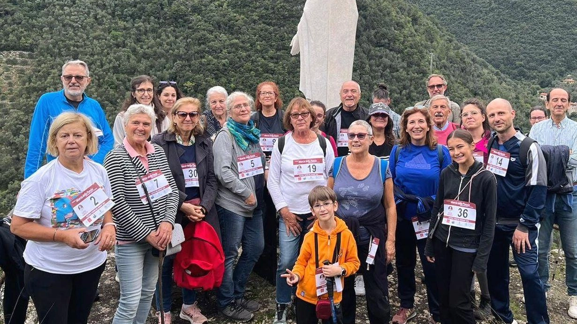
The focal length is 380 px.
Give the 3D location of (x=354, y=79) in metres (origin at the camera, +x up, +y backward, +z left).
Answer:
(2.67, -12.43, -2.16)

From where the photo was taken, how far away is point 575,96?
15062mm

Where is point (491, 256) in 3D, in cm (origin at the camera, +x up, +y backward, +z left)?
(-72, -293, -156)

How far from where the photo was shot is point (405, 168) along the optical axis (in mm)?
2791

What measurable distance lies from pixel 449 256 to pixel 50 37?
15.9 metres

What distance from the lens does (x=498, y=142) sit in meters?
2.84

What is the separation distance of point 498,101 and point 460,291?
1.38 meters

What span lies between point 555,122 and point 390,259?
2.11 m

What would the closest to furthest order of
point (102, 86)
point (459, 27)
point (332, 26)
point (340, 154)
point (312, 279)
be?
point (312, 279) < point (340, 154) < point (332, 26) < point (102, 86) < point (459, 27)

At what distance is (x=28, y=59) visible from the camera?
13.4 meters

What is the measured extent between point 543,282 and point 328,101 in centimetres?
303

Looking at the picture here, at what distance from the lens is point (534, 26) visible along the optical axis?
962 inches

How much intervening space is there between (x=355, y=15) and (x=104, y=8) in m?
14.5

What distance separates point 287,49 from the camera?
14664 millimetres

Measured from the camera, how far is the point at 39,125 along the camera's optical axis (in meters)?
2.87

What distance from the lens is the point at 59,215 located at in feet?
6.33

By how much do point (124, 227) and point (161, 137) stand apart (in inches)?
29.0

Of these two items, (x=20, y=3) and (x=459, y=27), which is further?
(x=459, y=27)

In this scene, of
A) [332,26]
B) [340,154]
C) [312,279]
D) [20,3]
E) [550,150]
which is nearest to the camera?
[312,279]

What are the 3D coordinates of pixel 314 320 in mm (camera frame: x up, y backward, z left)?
(-995, -2400, -163)

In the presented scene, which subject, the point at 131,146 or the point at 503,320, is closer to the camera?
the point at 131,146

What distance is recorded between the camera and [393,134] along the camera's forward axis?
3215 millimetres
